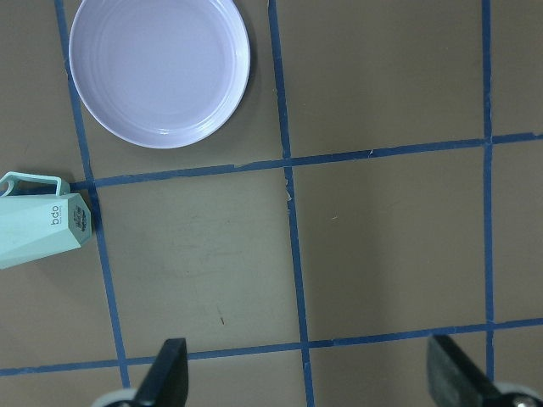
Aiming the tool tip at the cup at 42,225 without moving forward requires 265 millimeters to the left and 5 millimeters up.
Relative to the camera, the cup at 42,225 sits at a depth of 427 millimeters.
